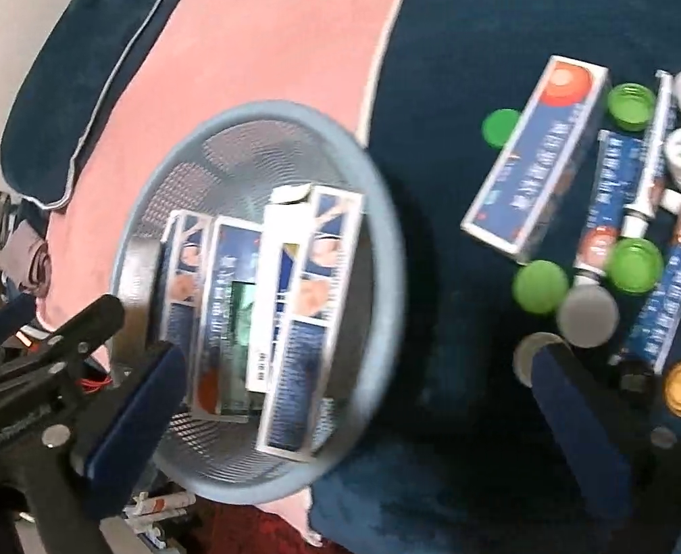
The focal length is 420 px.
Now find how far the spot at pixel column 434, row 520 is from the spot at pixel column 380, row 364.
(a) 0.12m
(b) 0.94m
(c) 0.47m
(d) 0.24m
(a)
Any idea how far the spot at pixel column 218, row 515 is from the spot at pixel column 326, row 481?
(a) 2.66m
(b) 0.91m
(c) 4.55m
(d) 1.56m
(b)
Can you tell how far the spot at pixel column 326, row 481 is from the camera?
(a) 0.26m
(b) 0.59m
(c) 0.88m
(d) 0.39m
(a)
